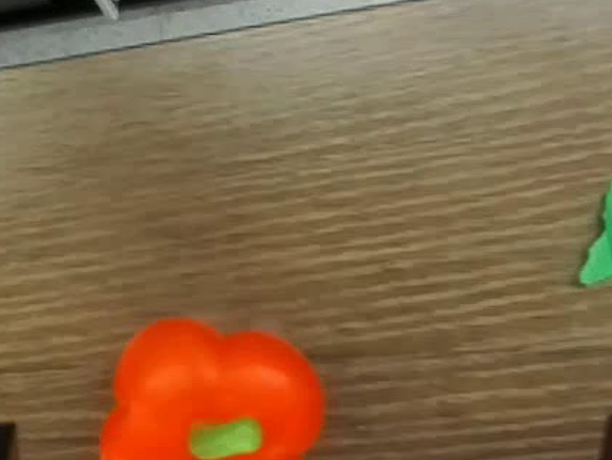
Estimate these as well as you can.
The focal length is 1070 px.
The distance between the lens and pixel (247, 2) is 0.974 m.
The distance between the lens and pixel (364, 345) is 0.290 m.
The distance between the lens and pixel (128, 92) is 0.286 m.
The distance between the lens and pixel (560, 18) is 0.289 m.
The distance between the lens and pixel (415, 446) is 0.290 m.
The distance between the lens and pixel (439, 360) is 0.290 m.
